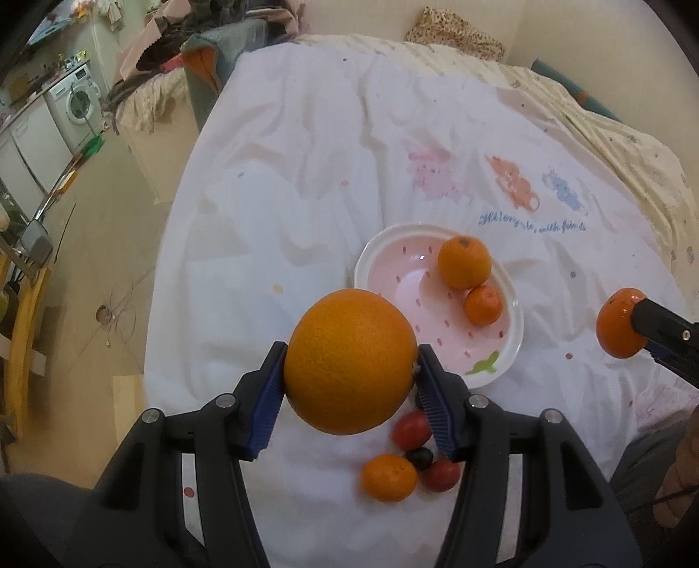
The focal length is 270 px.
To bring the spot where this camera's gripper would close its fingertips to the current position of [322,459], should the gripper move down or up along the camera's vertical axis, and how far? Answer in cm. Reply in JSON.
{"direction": "down", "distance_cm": 11.0}

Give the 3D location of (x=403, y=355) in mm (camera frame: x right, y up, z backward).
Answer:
(19, -28, -96)

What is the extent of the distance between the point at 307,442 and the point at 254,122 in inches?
16.64

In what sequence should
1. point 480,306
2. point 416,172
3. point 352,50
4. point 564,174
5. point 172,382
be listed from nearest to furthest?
point 172,382
point 480,306
point 416,172
point 564,174
point 352,50

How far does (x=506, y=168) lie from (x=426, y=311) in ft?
1.184

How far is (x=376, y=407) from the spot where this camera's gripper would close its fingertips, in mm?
45

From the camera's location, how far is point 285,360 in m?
0.099

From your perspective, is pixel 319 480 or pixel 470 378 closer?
pixel 319 480

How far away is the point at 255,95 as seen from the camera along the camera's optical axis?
351 mm

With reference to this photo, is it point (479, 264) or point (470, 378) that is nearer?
point (470, 378)

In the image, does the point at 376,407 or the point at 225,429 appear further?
the point at 376,407

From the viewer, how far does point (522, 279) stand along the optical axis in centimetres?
30.2

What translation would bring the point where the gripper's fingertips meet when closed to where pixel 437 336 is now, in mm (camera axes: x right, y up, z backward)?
(88, -23, -133)

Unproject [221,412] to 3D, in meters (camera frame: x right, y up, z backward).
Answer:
(-0.039, -0.039, -0.067)

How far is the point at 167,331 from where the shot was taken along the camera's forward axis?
0.772 feet

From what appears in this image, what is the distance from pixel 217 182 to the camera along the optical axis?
305mm

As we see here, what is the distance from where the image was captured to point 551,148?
1.698 feet

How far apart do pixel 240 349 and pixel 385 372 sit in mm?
165

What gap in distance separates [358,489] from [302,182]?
346 millimetres

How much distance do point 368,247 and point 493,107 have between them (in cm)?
67.4

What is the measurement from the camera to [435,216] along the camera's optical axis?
346 mm

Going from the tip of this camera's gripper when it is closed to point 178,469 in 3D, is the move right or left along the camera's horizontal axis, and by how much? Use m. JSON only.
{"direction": "left", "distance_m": 0.052}

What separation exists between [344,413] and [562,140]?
922 millimetres

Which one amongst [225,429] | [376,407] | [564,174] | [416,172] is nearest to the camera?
[225,429]

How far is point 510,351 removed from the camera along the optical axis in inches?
9.37

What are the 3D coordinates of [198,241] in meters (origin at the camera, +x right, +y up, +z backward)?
(-0.174, 0.044, -0.270)

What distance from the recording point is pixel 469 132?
0.463 meters
